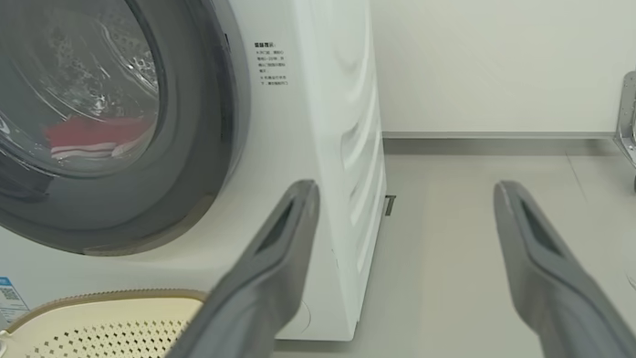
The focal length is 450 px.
How far off is the spot at pixel (x=172, y=231) from whoever took this picture (millimetres)? Roughly is fine.
Looks like 552 mm.
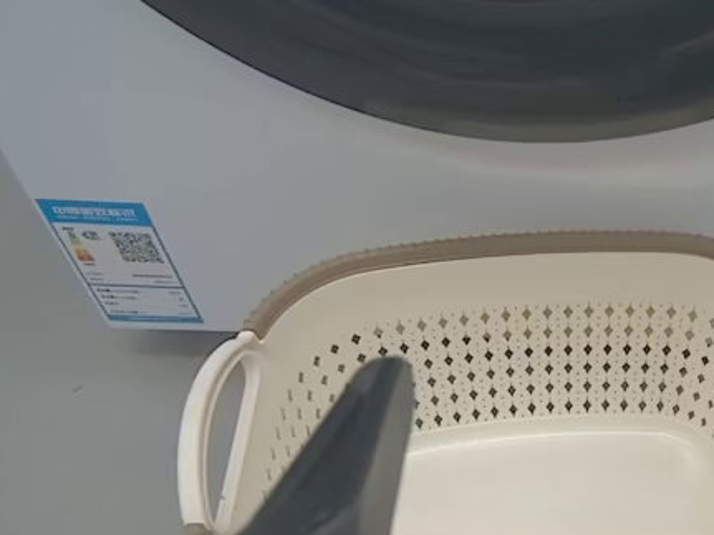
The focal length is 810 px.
How far off is the blue label near (x=121, y=259) from whoever took this picture (millimetres)? Roughly is fine.
Looks like 561 mm.
